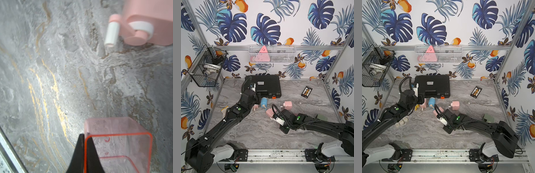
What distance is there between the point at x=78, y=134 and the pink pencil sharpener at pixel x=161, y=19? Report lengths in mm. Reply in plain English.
They're about 176 millimeters apart.

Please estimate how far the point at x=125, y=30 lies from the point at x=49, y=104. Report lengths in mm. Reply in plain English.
They're about 143 millimeters apart.

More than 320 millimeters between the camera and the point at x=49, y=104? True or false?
false

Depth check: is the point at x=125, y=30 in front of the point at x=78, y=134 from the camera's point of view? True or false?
true

